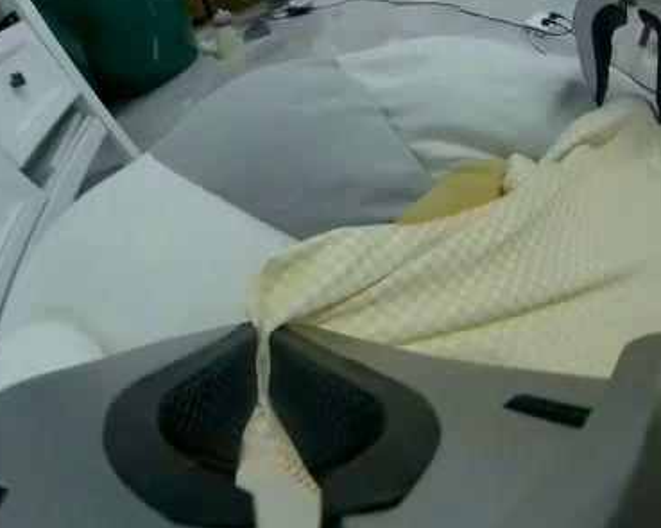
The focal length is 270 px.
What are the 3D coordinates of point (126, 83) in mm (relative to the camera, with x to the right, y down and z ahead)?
(-856, -756, 767)

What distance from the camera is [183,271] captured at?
21.7 cm

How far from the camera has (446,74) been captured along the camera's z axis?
0.272 metres

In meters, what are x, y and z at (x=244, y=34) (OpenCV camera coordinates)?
(-0.378, -1.142, 0.998)

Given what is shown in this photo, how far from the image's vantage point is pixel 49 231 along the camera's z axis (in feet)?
0.658

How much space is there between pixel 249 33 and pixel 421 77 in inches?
49.52

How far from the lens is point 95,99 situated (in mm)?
434

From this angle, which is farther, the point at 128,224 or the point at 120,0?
the point at 120,0

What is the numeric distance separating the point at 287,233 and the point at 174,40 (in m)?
1.210

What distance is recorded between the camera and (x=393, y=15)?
3.055 ft

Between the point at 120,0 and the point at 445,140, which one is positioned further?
the point at 120,0

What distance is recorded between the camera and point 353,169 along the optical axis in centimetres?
25.7

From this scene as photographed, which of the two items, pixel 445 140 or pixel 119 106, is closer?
pixel 445 140

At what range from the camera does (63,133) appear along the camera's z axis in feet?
1.191

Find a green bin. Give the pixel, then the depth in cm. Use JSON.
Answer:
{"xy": [117, 6], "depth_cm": 47.3}

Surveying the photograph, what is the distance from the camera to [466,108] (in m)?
0.263

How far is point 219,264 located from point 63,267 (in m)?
0.164

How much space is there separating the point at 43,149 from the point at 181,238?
1.586 ft
